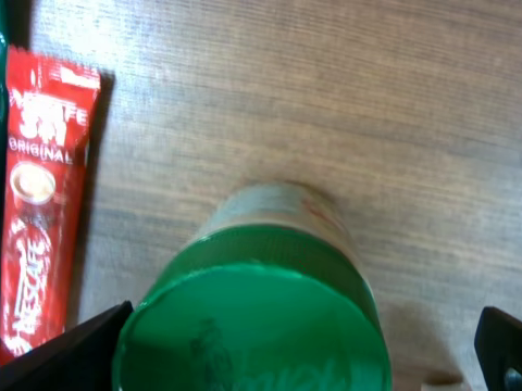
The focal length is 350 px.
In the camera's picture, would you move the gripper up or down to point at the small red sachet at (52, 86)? Up.
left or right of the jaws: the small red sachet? Left.
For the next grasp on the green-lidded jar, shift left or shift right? Left.
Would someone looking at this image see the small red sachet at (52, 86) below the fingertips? No.
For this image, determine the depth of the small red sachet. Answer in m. 0.137 m.
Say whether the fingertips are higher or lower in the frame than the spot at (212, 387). Higher.
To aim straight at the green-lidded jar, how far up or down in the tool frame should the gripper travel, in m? Up: 0.018 m.
